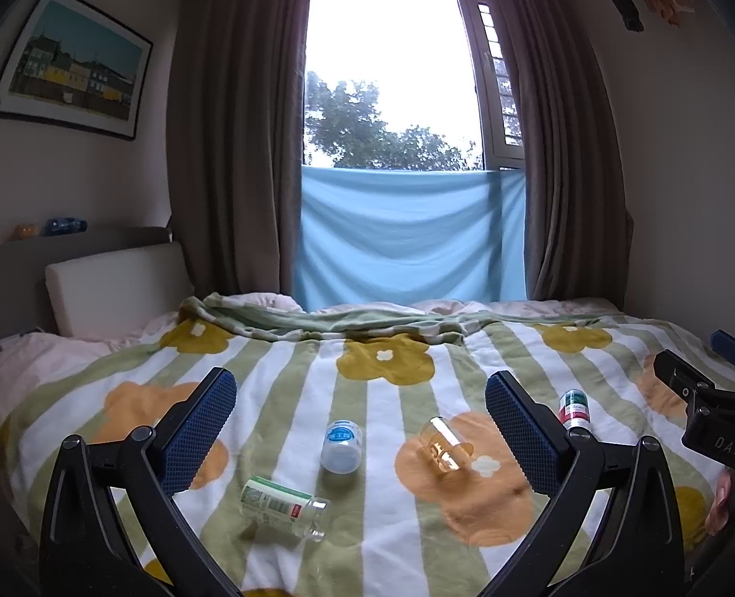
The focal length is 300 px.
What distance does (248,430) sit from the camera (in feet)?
1.575

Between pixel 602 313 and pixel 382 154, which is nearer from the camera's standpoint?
pixel 602 313

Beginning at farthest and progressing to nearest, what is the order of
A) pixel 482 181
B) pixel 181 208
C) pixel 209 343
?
pixel 482 181 > pixel 181 208 > pixel 209 343

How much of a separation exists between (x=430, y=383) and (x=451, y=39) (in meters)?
1.633

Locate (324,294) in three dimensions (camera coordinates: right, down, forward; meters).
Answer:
(-0.199, -0.019, 1.356)

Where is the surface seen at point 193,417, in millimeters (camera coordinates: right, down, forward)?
(-57, 40, 80)

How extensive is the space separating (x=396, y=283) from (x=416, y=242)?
20.4 centimetres

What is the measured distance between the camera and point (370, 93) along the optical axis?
1174 millimetres

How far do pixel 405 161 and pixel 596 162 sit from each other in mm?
950

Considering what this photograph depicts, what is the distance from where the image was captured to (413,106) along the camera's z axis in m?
1.194

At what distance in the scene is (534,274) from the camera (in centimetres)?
119.2

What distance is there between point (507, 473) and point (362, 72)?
1.587 m

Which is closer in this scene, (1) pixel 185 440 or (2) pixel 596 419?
(1) pixel 185 440

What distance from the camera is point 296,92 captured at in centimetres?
97.5

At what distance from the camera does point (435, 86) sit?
116.3 cm

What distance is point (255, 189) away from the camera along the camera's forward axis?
1.017 m

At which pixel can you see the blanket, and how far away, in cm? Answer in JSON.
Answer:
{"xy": [276, 376], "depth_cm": 64.8}

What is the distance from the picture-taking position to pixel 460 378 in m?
0.658
